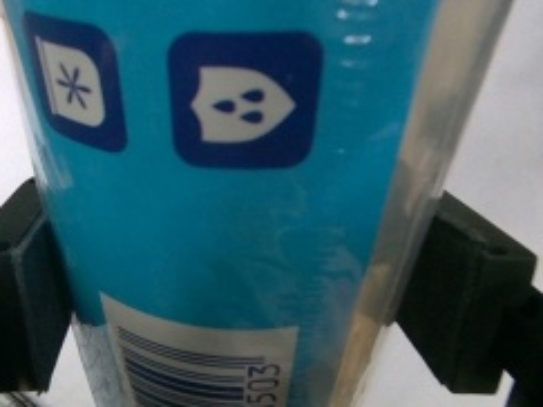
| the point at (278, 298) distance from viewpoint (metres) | 0.07 |
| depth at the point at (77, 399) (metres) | 0.28 |
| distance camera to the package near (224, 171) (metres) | 0.05 |
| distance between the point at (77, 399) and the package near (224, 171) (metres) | 0.28 |
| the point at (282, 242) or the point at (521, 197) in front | point at (282, 242) |
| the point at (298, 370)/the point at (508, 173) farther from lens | point at (508, 173) |
